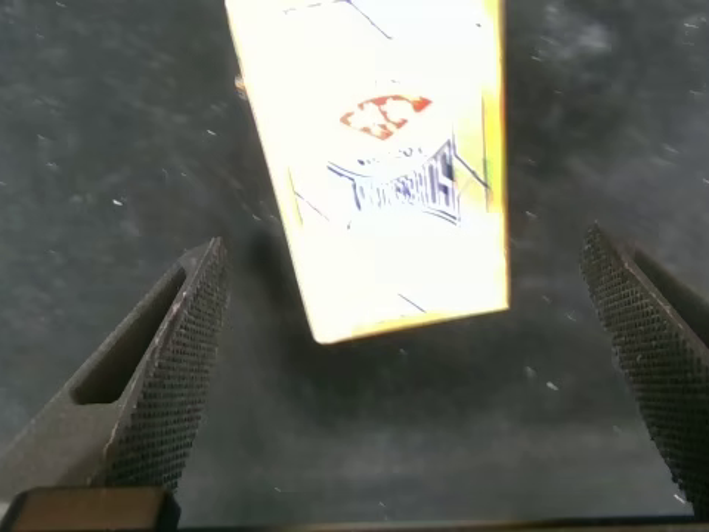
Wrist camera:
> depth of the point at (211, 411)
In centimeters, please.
17.1 cm.
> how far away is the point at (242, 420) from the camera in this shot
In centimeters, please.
17.4 cm.
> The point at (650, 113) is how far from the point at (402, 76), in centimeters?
8.0 cm.
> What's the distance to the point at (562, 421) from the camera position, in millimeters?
190 mm.
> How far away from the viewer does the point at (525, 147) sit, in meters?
0.138 m.
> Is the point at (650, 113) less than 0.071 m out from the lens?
No.
